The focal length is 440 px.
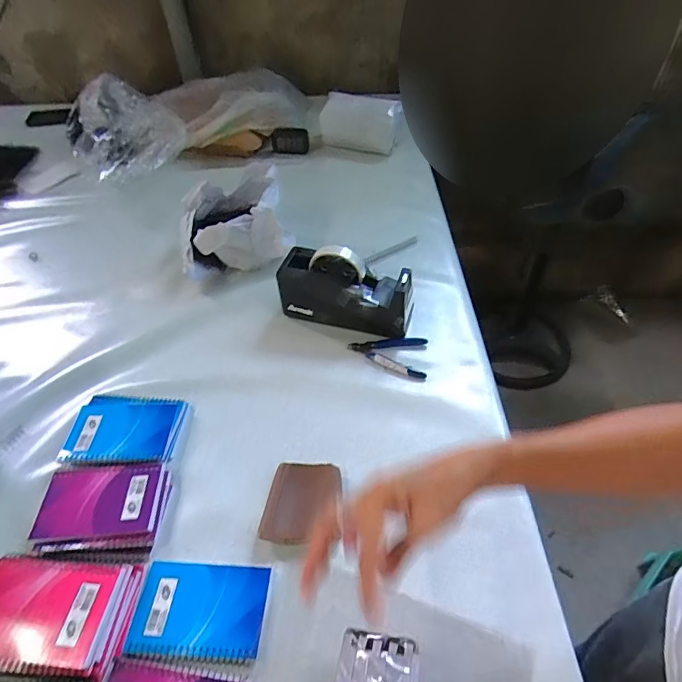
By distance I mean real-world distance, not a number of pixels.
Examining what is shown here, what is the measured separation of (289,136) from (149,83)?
73.0 cm

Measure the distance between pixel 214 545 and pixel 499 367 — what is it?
4.704 feet

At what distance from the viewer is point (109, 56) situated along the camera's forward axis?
1.418m

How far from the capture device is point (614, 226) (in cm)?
128.9

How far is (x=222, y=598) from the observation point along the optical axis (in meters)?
0.463

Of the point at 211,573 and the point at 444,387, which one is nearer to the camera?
the point at 211,573

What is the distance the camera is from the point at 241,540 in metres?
0.507

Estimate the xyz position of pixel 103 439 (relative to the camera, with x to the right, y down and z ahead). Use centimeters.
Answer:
(-30.3, 12.5, 57.5)

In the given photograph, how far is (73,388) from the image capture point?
2.142 feet

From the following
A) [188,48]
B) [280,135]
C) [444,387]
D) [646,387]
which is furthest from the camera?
[646,387]

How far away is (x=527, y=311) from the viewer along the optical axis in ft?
6.531

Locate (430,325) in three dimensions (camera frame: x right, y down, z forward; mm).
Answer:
(143, -25, 705)

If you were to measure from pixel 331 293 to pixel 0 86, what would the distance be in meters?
1.558

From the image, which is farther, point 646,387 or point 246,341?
point 646,387

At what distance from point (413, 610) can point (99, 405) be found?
471 millimetres

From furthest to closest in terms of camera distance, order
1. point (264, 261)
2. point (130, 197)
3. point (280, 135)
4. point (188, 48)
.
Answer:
1. point (188, 48)
2. point (280, 135)
3. point (130, 197)
4. point (264, 261)

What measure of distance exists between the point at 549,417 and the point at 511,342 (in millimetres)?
322

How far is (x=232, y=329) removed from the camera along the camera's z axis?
27.13 inches

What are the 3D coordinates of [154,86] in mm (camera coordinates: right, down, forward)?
(-629, -858, 1504)

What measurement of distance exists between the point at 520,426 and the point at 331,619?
1.389m

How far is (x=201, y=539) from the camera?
511 millimetres

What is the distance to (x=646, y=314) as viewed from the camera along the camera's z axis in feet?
6.009

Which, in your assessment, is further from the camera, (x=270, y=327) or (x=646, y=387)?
(x=646, y=387)
